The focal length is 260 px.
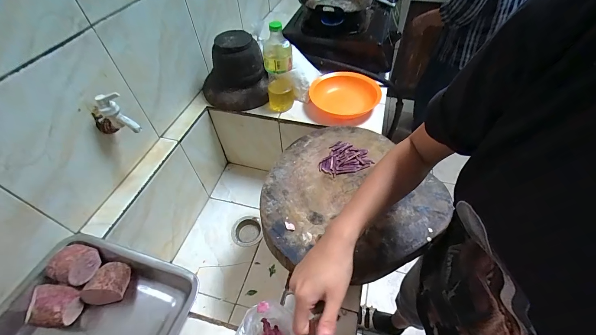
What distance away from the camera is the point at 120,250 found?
0.489 metres

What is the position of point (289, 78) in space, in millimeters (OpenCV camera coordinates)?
(-26, -265, 782)

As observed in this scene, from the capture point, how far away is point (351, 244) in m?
0.311

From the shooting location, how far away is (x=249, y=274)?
76.9 centimetres

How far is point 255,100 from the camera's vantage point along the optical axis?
0.792m

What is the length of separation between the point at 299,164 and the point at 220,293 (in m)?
0.445

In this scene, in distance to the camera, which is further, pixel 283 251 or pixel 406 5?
pixel 406 5

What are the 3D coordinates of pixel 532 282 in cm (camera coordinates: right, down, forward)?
(39.0, 19.2, 43.7)

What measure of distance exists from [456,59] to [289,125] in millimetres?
863

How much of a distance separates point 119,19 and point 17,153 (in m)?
0.299

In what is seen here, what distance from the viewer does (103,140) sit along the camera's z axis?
57.1cm

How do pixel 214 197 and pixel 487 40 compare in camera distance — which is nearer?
pixel 214 197

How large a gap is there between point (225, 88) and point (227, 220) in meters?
0.428

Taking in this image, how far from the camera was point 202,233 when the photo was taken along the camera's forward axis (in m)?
0.857

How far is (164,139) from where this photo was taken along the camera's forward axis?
2.342ft

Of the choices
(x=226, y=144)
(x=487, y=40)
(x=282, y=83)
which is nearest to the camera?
(x=282, y=83)

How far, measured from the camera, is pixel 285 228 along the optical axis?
0.497 metres

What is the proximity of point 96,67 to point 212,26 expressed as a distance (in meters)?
0.530

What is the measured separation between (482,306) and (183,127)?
0.747 meters

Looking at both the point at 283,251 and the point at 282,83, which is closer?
the point at 283,251

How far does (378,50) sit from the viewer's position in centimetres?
83.6

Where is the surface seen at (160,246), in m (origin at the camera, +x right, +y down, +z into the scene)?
(-0.380, 0.218, 0.723)

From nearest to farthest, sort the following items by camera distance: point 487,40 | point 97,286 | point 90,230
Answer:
point 97,286, point 90,230, point 487,40
